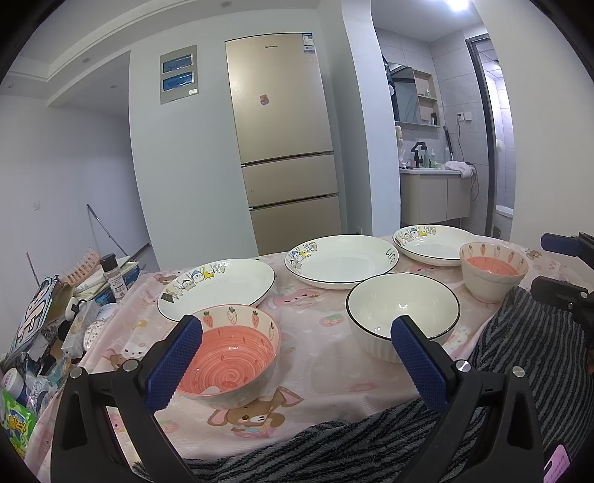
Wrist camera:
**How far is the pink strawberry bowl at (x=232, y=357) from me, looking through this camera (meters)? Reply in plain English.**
Measured from the camera, the pink strawberry bowl at (x=232, y=357) is 0.226 metres away.

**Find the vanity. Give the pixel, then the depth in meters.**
(x=434, y=193), 1.468 metres

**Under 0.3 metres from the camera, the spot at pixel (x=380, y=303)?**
yes

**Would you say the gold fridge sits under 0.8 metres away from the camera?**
no

